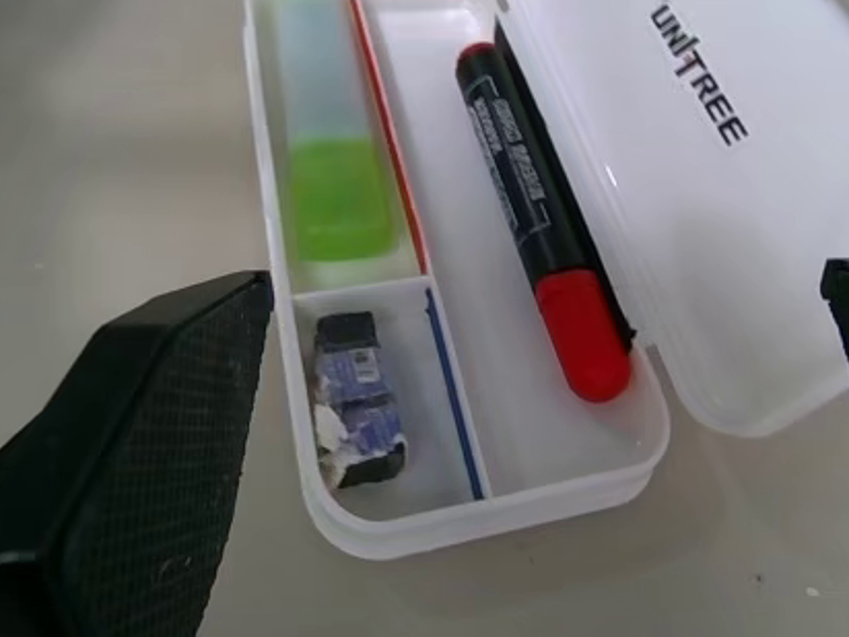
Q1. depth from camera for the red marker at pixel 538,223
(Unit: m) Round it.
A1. 0.23

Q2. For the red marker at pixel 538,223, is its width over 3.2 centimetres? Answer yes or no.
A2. No

